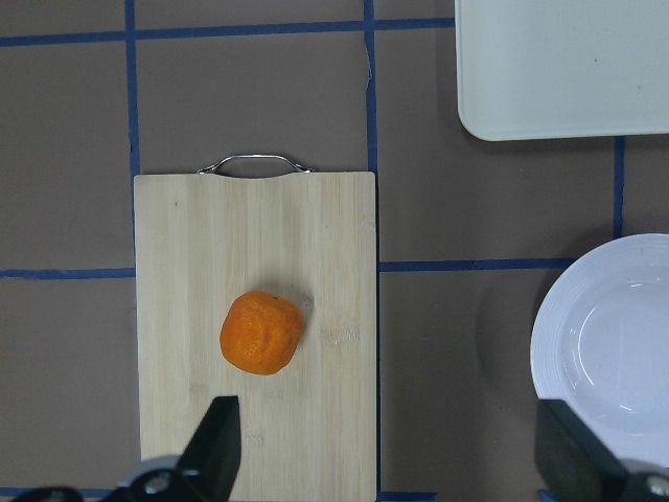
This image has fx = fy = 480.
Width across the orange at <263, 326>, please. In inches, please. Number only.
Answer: 2.7
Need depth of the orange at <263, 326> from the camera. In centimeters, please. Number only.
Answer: 42.7
